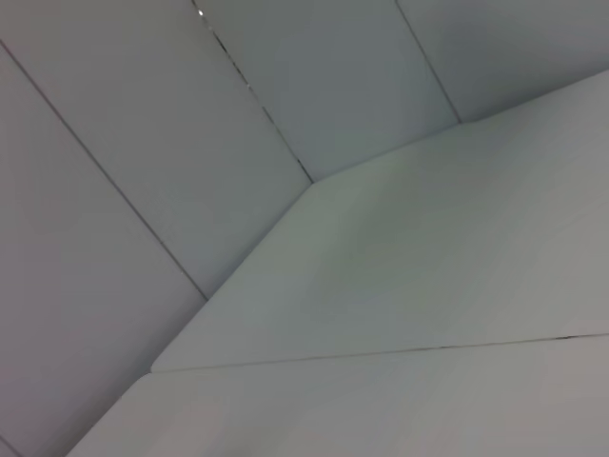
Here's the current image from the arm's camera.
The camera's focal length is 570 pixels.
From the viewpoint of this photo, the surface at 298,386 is 65.0 cm away.
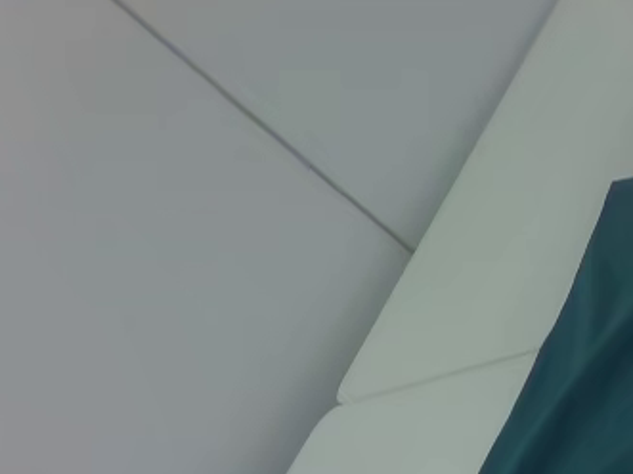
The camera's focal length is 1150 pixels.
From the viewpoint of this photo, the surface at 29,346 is 102.7 cm away.
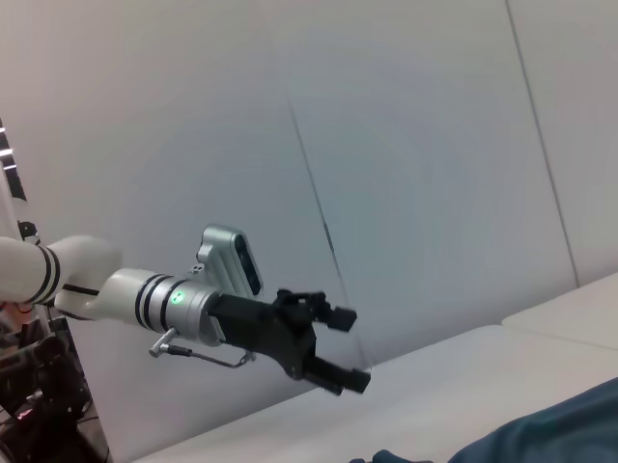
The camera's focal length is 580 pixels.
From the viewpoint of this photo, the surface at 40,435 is 164.4 cm away.
